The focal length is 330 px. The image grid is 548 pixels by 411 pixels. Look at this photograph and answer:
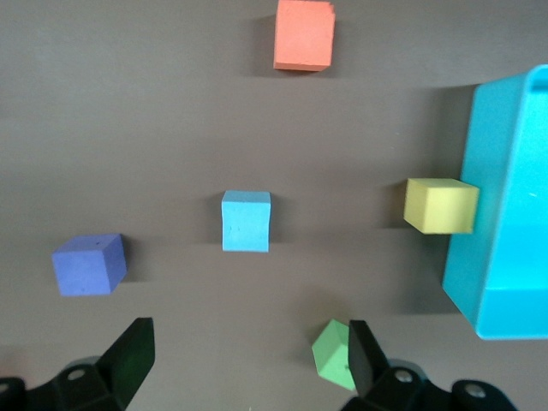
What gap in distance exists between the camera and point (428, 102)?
43.2cm

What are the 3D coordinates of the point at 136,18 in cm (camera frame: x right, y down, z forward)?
(-16.4, -22.2, 38.7)

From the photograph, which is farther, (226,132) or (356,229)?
(356,229)

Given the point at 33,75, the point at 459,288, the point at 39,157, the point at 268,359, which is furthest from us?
the point at 268,359

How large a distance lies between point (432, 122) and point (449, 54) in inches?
3.36

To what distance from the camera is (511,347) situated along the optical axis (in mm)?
551

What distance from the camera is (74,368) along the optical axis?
108mm

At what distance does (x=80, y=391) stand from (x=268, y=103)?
1.238 feet

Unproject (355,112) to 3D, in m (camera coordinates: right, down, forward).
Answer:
(0.104, -0.123, 0.430)

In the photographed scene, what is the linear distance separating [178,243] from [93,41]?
27.3 centimetres

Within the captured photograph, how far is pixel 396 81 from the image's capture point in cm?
42.2

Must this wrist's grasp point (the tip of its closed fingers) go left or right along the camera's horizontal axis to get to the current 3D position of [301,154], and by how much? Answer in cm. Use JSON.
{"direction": "right", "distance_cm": 4.5}

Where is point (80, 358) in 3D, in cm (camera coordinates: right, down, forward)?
(-30.7, 23.7, 51.3)

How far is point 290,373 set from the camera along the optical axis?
541 millimetres

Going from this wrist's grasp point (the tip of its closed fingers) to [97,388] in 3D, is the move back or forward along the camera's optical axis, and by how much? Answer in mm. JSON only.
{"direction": "back", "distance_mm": 64}

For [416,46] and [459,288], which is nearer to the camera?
[416,46]

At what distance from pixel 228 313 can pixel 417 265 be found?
11.65 inches

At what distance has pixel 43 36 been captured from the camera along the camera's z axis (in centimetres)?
38.7

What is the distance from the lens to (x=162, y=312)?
0.498m

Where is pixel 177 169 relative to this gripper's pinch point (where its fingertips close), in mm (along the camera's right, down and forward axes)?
(-120, -110, 275)

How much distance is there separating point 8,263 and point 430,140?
611 millimetres

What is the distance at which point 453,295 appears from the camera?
1.560 ft

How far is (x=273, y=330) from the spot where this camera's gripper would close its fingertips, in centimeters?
37.7

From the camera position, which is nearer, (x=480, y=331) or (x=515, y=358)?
(x=480, y=331)

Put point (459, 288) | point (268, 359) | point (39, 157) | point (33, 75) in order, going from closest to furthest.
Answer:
point (33, 75)
point (39, 157)
point (459, 288)
point (268, 359)

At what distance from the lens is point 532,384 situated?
575 millimetres

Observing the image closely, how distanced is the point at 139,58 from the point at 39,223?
263 mm
